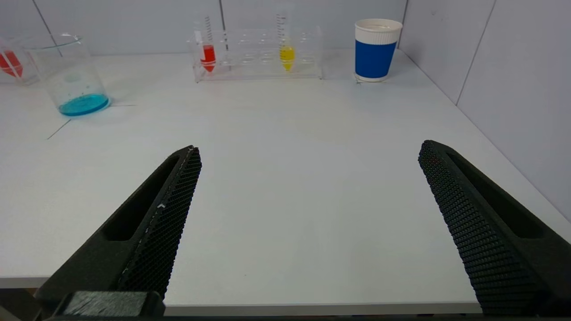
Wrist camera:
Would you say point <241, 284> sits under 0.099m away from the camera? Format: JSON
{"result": false}
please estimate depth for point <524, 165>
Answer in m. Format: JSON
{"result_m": 0.313}
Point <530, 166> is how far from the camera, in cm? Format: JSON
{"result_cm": 30.5}
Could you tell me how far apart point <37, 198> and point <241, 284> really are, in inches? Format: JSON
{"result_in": 9.7}
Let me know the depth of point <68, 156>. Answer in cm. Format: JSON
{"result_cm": 36.0}
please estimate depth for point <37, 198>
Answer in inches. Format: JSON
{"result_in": 11.9}
